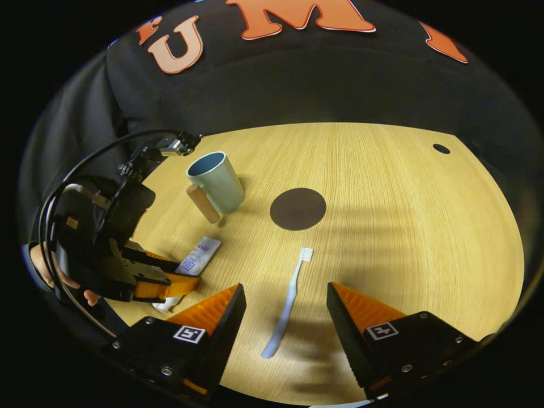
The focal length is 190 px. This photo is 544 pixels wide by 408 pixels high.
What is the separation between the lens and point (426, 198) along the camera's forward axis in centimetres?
21.1

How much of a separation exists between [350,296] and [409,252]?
12.8cm

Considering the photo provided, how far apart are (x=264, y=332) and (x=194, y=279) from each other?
120mm

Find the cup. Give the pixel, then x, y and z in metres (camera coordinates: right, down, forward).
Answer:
(216,181), at (-0.083, -0.038, 0.259)

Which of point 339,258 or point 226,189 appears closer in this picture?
point 339,258

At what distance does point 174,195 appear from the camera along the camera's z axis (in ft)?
1.308

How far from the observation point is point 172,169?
20.84 inches

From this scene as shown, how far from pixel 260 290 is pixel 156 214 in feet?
1.075

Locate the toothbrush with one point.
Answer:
[287, 303]

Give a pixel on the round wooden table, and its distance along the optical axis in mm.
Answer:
[399,226], 196 mm

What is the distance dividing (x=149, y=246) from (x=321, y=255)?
32.3 cm

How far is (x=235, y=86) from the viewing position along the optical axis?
1.463 feet

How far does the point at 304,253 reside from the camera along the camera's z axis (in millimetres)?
210

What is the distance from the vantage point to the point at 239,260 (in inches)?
8.99

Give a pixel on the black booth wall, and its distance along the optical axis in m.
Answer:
[314,85], 0.383 m

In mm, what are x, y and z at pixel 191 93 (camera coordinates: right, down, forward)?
(-301, -459, 497)

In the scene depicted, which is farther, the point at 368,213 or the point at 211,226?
the point at 211,226

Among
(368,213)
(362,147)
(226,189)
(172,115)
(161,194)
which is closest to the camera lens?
(368,213)

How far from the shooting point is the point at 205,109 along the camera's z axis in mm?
558

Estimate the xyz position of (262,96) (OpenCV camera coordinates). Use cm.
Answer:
(-3.4, -37.4, 46.3)

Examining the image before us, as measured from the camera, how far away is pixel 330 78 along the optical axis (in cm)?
34.7
